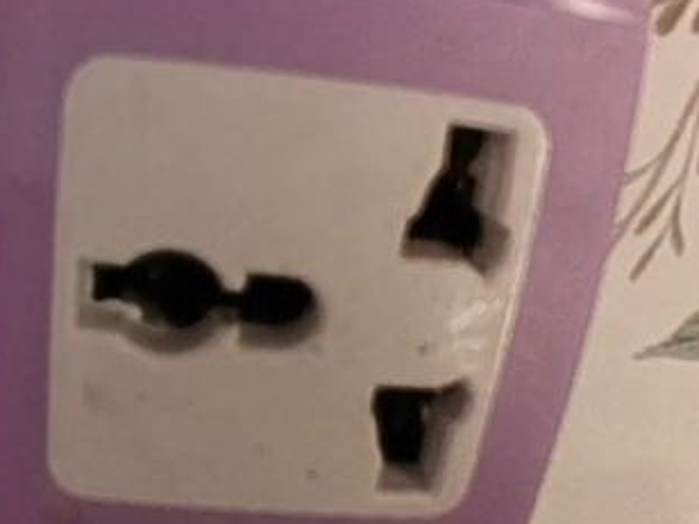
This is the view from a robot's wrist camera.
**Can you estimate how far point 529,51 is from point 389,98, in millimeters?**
Just about 11 millimeters.

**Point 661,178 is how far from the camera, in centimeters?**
9.3 centimeters, roughly.

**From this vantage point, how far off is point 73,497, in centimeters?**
5.6 centimeters, roughly.

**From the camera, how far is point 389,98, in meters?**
Close to 0.051 meters.

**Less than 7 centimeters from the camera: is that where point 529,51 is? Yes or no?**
Yes.

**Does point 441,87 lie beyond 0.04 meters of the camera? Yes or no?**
Yes.

